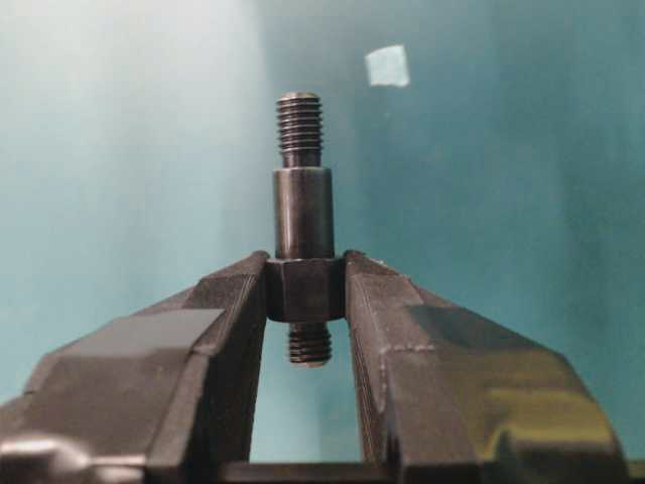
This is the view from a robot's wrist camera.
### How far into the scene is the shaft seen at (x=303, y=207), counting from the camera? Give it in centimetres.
About 15.6 cm.

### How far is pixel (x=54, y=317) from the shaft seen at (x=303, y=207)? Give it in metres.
Best guess: 0.099 m.

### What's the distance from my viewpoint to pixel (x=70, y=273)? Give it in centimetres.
Depth: 20.7 cm.

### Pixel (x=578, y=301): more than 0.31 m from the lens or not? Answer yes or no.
no

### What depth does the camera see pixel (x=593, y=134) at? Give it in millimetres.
Approximately 194 mm.

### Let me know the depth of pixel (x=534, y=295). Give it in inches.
It's 7.5 in away.

